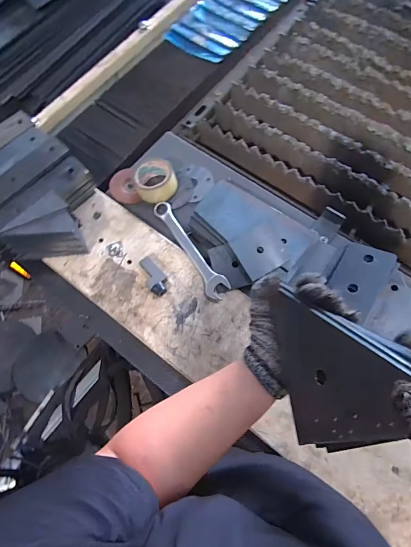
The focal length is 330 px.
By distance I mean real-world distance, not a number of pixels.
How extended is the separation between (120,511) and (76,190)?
661 mm

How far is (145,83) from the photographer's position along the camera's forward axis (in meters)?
0.995

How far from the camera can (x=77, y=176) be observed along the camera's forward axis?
754mm

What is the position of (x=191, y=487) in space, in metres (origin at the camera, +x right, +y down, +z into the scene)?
(-0.015, 0.244, 0.370)

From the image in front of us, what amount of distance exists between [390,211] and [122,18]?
6.640 feet

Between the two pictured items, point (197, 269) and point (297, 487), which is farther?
point (197, 269)

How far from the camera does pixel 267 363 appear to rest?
394 mm

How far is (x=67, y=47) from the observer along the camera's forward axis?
1.947 metres

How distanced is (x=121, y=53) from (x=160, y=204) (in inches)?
22.82

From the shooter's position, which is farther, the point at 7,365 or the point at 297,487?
the point at 7,365

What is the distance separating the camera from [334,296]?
0.347 m

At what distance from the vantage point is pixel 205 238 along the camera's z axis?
75.5 centimetres

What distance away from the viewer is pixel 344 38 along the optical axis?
101.2 cm

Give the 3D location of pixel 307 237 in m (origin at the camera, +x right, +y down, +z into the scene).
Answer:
(0.221, -0.078, 0.709)

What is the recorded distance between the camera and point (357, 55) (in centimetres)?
96.6

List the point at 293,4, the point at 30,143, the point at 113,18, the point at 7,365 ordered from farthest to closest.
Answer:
the point at 113,18 > the point at 7,365 > the point at 293,4 > the point at 30,143

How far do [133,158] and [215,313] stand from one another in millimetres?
465

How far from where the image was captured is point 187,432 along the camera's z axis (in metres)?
0.371

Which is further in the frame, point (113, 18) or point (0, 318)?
point (113, 18)

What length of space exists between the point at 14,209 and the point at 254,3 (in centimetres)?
99.7

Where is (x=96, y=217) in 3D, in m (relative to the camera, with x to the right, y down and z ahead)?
(-0.260, -0.133, 0.798)

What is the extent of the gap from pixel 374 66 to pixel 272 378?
3.263 feet

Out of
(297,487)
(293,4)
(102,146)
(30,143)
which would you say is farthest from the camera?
(293,4)
